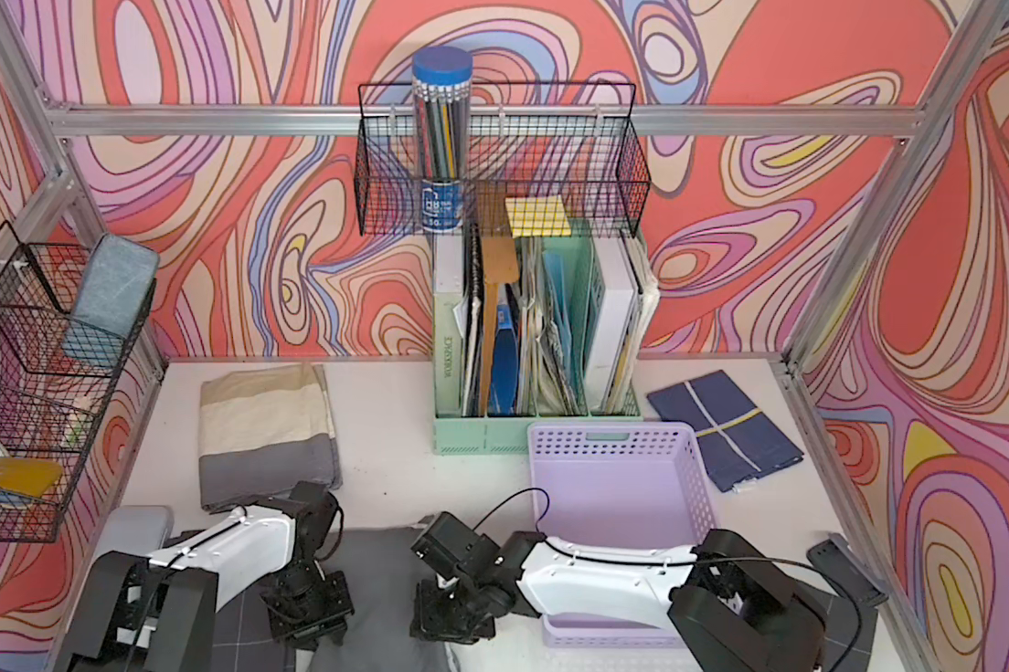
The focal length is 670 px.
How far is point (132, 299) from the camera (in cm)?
83.4
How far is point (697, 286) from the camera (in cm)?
116.2
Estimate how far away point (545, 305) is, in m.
0.988
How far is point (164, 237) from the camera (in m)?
1.068
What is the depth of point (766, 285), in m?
1.160
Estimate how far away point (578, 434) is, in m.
1.039
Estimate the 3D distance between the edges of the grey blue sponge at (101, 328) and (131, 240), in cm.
11.5
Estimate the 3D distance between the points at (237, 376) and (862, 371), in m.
1.044
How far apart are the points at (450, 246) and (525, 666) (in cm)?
59.3
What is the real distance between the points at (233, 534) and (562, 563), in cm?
30.3
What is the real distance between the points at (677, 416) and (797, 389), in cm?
27.9
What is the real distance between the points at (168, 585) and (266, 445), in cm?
58.8
